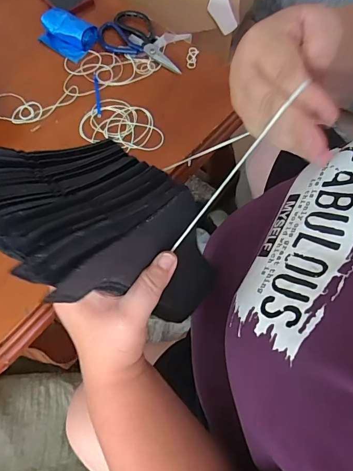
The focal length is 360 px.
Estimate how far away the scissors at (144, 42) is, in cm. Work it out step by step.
Edges: (99, 42), (179, 67)
True size parallel to the image plane ≈ 16.1 cm
Apparent size = √((179 - 99)² + (67 - 42)²) = 84 px
Distance = focal length × true size / apparent size = 360 × 16.1 / 84 = 69.0 cm
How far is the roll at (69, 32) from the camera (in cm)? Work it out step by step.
Edges: (41, 16), (95, 43)
True size parallel to the image plane ≈ 11.6 cm
Apparent size = √((95 - 41)² + (43 - 16)²) = 60 px
Distance = focal length × true size / apparent size = 360 × 11.6 / 60 = 69.6 cm
